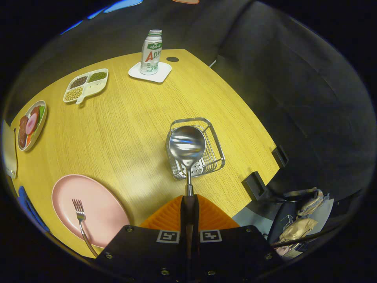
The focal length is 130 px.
The difference in camera distance, the spoon at 187,147 minus the spot at 176,223, is 2.7 inches.
The estimated depth of the spot at 136,97 from the camera is 13.0 inches.
Of the spot at 166,236 and the spot at 86,128, the camera is farther from the spot at 86,128.
From where the picture was taken, the spot at 197,90 is about 16.1 inches away.
The distance of the spoon at 187,147 from the spot at 197,90 is about 13.1 inches.
Out of the spot at 154,202 and the spot at 239,142, closest to the camera is the spot at 154,202.
Between the spot at 166,236 and the spot at 86,128, the distance is 12.9 inches.
